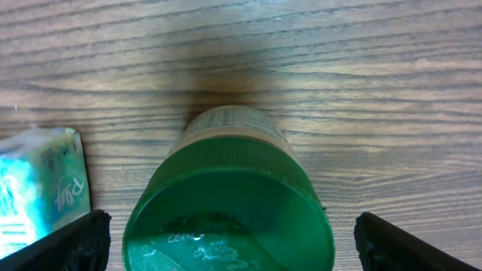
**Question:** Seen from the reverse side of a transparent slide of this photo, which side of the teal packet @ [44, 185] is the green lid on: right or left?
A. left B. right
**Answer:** A

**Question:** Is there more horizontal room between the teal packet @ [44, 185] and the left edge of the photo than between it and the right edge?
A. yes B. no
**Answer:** B

